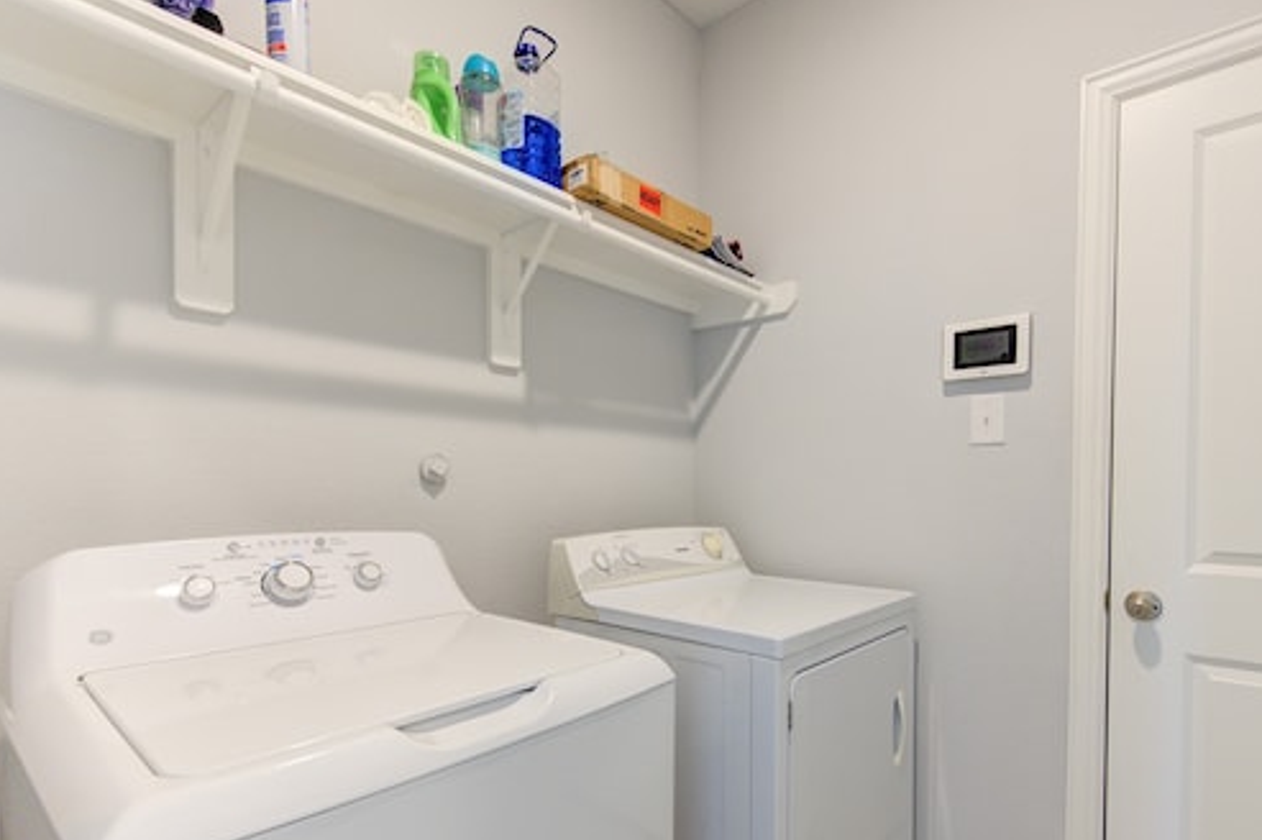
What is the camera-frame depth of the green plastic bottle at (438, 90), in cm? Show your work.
Edge pixels: (426, 50), (444, 138)
Actual size parallel to the image plane ≈ 17.5 cm
Size in pixels = √((444 - 426)² + (138 - 50)²) = 90 px
Focal length ≈ 660 px
Distance from the camera = focal length · actual size / size in pixels = 660 · 17.5 / 90 = 128.3 cm
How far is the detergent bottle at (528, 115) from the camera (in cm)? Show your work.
Edge pixels: (532, 25), (532, 177)
Actual size parallel to the image plane ≈ 32.8 cm
Size in pixels = 177 - 25 = 152 px
Distance from the camera = focal length · actual size / size in pixels = 660 · 32.8 / 152 = 142.4 cm
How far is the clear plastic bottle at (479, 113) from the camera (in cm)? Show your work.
Edge pixels: (479, 53), (479, 153)
Actual size parallel to the image plane ≈ 20.9 cm
Size in pixels = 153 - 53 = 100 px
Distance from the camera = focal length · actual size / size in pixels = 660 · 20.9 / 100 = 137.9 cm
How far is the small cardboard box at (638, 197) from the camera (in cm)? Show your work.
Edge pixels: (564, 164), (713, 240)
Actual size parallel to the image plane ≈ 38.5 cm
Size in pixels = √((713 - 564)² + (240 - 164)²) = 167 px
Distance from the camera = focal length · actual size / size in pixels = 660 · 38.5 / 167 = 152.2 cm
